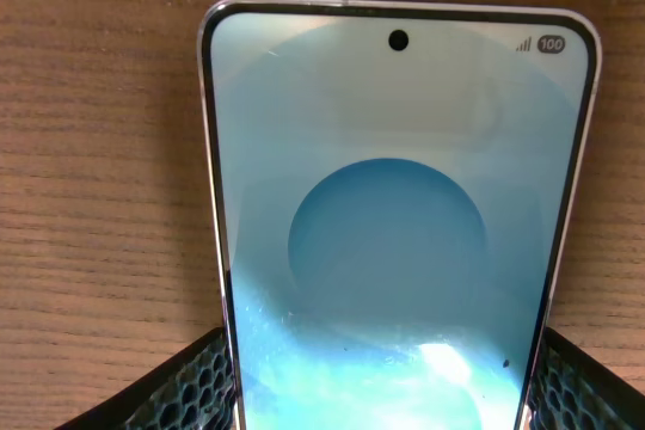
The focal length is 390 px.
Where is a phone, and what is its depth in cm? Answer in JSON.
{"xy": [395, 111], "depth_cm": 6.9}
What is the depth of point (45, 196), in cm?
8.2
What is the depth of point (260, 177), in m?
0.07
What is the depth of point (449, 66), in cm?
6.6
